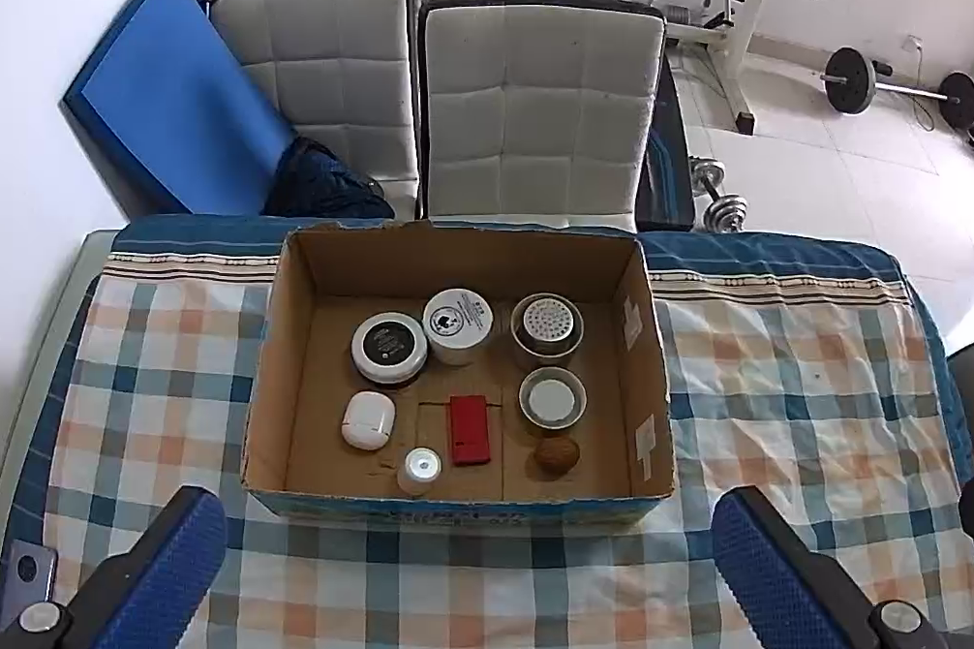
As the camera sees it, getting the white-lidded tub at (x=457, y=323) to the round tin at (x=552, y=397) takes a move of 9.0 cm right, 7.0 cm down and 2.7 cm back.
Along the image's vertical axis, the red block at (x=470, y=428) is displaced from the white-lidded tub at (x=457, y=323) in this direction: down.
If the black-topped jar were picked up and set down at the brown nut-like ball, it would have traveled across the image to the right.
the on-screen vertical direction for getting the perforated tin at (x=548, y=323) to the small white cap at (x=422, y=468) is down
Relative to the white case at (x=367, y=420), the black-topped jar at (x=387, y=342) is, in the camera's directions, 1.5 cm right, 7.1 cm up and 3.8 cm forward.
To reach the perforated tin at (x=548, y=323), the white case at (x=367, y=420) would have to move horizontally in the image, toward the right.
